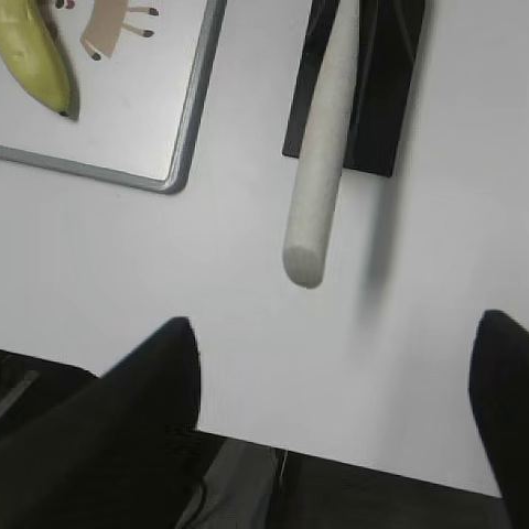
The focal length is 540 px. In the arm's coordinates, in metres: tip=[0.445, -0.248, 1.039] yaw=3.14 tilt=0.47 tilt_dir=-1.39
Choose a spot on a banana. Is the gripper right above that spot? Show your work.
Banana: at (19, 33)
Spot straight below the gripper: (366, 292)
Offset right in the picture ≈ -0.215 m
Offset up in the picture ≈ 0.167 m
Picture right, in the arm's axes = (cos(yaw), sin(yaw)) = (cos(3.14), sin(3.14)) = (-1.000, 0.002)
Picture up, in the arm's axes = (-sin(yaw), cos(yaw)) = (-0.002, -1.000)
Move = offset right × picture right + offset up × picture up = -0.215 × (-1.000, 0.002) + 0.167 × (-0.002, -1.000) = (0.215, -0.167) m
Goal = tip + move = (0.445, -0.248) + (0.215, -0.167) = (0.660, -0.415) m
Distance to move = √(0.215² + (-0.167)²) = 0.272 m
Lined up (within 0.02 m)? 0.272 ≥ 0.02, so no
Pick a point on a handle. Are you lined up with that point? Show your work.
Handle: at (323, 149)
Spot straight below the gripper: (366, 292)
Offset right in the picture ≈ -0.014 m
Offset up in the picture ≈ 0.070 m
Picture right, in the arm's axes = (cos(yaw), sin(yaw)) = (cos(3.14), sin(3.14)) = (-1.000, 0.002)
Picture up, in the arm's axes = (-sin(yaw), cos(yaw)) = (-0.002, -1.000)
Move = offset right × picture right + offset up × picture up = -0.014 × (-1.000, 0.002) + 0.070 × (-0.002, -1.000) = (0.014, -0.070) m
Goal = tip + move = (0.445, -0.248) + (0.014, -0.070) = (0.459, -0.318) m
Distance to move = √(0.014² + (-0.070)²) = 0.071 m
Lined up (within 0.02 m)? 0.071 ≥ 0.02, so no
